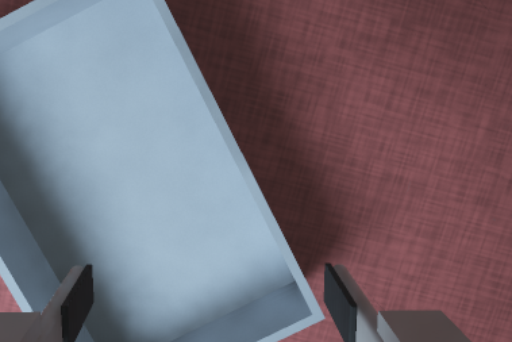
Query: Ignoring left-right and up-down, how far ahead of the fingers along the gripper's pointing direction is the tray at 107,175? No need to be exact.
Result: 3 inches
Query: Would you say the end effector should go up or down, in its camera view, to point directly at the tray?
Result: Up
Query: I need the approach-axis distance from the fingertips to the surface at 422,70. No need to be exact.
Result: 4 inches
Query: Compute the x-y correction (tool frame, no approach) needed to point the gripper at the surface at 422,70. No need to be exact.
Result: 4 inches right, 3 inches up
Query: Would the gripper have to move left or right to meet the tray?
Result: Left
